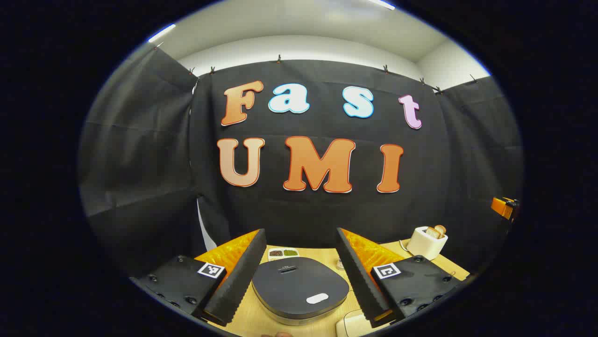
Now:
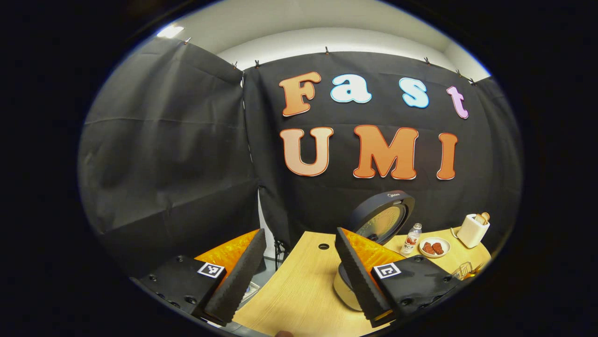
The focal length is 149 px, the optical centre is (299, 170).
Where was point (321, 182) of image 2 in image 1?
[254, 193]
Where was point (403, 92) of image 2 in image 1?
[345, 102]
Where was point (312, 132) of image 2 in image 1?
[245, 142]
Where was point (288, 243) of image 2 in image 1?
hidden
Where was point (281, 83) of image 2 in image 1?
[226, 92]
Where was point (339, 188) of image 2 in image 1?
[271, 200]
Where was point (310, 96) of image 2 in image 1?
[249, 106]
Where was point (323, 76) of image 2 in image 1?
[266, 86]
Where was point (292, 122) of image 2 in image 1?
[230, 132]
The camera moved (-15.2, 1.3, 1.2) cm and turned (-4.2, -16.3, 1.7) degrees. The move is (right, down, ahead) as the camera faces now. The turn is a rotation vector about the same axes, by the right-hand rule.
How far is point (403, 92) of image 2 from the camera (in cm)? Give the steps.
Same point in image 1: (345, 102)
Lens distortion: too large to triangulate
Depth ~ 58.6 cm
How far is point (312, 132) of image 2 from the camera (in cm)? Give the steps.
Same point in image 1: (245, 142)
Lens distortion: too large to triangulate
Depth ~ 80.9 cm
